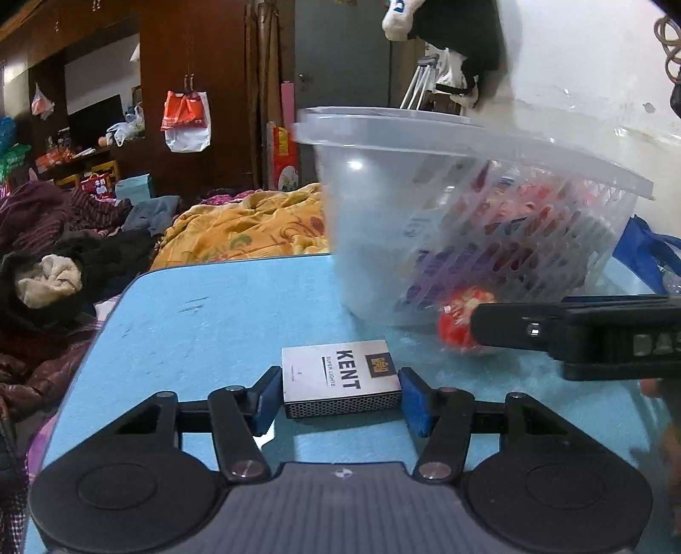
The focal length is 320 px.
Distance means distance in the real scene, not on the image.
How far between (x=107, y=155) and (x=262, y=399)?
2629mm

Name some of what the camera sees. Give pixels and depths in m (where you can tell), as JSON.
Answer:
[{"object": "blue table", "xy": [213, 307], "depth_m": 0.225}, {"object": "white wall", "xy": [596, 98]}, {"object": "blue bag", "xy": [647, 252]}, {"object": "ball", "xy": [458, 324], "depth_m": 0.171}, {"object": "orange blanket", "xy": [243, 230], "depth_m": 0.943}, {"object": "white KENT cigarette box", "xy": [341, 375], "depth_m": 0.144}]

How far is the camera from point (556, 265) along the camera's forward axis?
196 mm

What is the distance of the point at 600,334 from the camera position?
8.0 centimetres

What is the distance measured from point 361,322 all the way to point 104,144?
264.0 cm

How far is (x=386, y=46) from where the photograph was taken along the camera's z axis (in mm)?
1871

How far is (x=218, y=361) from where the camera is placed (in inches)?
7.20

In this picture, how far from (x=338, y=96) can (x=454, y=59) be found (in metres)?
1.41

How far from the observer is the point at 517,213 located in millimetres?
159

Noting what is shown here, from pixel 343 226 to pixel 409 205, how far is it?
1.62 inches

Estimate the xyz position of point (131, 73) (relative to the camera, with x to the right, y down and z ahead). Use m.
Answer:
(-1.724, -1.896, 1.655)

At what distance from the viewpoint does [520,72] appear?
77.4 centimetres

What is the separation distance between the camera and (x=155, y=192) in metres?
1.95

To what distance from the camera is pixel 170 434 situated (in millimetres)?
71

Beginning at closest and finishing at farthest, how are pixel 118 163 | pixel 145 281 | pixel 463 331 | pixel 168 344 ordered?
pixel 463 331 < pixel 168 344 < pixel 145 281 < pixel 118 163

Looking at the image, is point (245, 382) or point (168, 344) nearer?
point (245, 382)

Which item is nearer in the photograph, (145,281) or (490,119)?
(145,281)

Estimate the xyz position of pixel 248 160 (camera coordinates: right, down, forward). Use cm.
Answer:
(-64.3, -99.7, 200.2)
